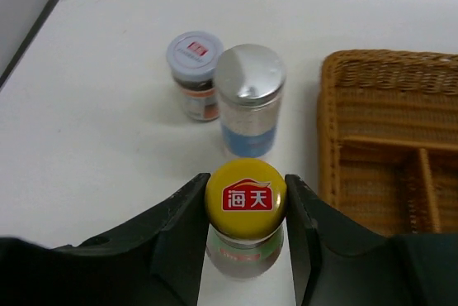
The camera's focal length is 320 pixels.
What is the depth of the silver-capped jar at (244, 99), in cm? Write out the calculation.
True size ≈ 5.4 cm
Edges: (217, 95), (279, 106)
Apparent size = √((279 − 217)² + (106 − 95)²) = 63 px
Depth = focal length × true size / apparent size = 320 × 5.4 / 63 = 27.4 cm
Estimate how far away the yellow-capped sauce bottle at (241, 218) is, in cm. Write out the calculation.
True size ≈ 2.8 cm
Edges: (210, 218), (282, 218)
Apparent size = 282 − 210 = 72 px
Depth = focal length × true size / apparent size = 320 × 2.8 / 72 = 12.4 cm
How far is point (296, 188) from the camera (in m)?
0.121
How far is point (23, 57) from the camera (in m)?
0.452
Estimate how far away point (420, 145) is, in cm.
33.6
